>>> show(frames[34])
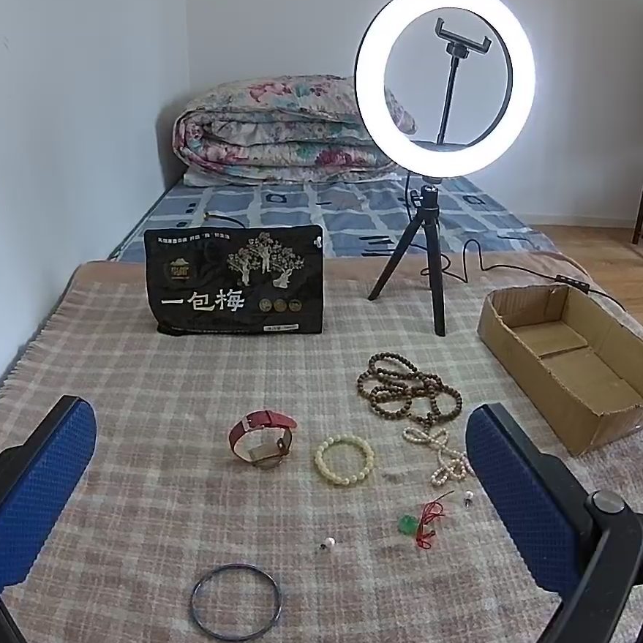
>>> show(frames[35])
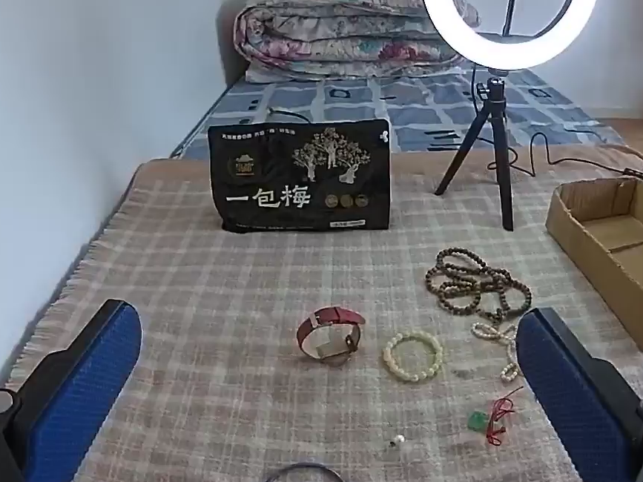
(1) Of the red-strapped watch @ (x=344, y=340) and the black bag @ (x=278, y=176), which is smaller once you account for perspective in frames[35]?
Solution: The red-strapped watch
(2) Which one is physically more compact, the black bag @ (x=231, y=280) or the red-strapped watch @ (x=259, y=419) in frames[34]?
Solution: The red-strapped watch
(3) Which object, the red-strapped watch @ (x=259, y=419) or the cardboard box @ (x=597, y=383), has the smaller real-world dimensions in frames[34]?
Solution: The red-strapped watch
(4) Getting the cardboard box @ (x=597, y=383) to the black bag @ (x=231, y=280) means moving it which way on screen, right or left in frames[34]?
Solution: Left
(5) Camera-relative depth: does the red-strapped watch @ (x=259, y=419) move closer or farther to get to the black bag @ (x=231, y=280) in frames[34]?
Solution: Farther
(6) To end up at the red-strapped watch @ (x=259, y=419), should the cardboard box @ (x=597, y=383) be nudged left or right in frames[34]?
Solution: Left
